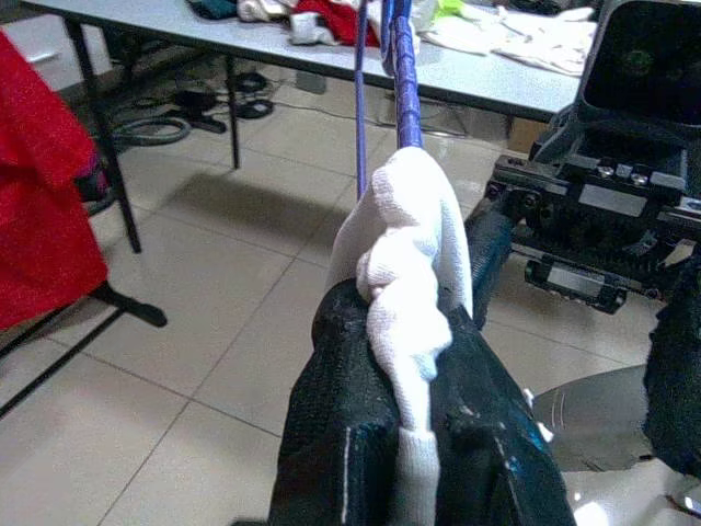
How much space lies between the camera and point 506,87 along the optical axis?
75.2 centimetres

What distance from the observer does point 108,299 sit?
3.779 feet

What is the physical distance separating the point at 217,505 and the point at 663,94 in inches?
38.22

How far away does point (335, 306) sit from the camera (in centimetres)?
7.4

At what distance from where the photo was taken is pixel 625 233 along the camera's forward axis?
15.5 centimetres

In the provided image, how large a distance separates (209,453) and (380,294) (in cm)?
99.6

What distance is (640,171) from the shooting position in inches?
5.62

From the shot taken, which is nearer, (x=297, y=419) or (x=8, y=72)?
(x=297, y=419)

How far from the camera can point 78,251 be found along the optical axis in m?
0.959

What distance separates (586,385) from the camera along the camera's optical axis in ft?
1.555

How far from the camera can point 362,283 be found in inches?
2.88

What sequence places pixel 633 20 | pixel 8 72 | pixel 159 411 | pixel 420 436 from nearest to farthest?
1. pixel 420 436
2. pixel 633 20
3. pixel 8 72
4. pixel 159 411

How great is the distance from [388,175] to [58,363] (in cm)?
120.6

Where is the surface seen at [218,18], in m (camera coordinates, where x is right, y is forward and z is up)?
(-0.271, 0.885, 0.499)

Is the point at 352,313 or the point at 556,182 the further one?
the point at 556,182

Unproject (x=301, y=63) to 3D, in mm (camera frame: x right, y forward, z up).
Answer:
(-90, 775, 356)

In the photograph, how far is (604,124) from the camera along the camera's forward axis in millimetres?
159

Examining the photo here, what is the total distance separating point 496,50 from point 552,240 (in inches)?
32.38

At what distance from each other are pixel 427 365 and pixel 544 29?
3.502ft

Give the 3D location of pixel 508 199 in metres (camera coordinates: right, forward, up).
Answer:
(0.058, 0.164, 0.024)

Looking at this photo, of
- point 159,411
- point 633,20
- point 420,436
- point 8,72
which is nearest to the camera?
point 420,436
